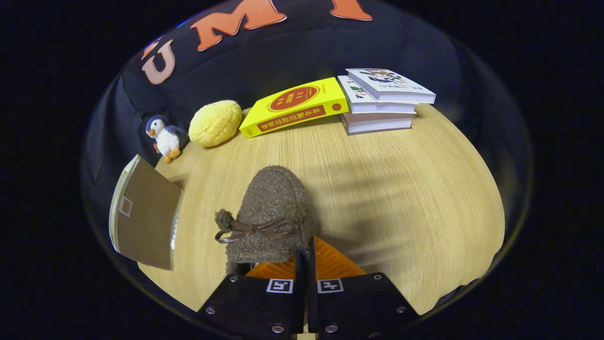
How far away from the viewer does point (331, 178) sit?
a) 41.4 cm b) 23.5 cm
b)
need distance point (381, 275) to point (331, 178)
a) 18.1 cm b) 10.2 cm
a)
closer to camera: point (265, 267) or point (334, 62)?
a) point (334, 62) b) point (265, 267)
b)
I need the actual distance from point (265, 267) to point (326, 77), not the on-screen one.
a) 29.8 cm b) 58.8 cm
b)
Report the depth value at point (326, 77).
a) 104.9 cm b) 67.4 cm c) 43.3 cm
c)
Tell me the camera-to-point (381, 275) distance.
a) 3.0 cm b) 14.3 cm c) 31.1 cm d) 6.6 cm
d)
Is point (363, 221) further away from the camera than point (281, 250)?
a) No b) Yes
b)
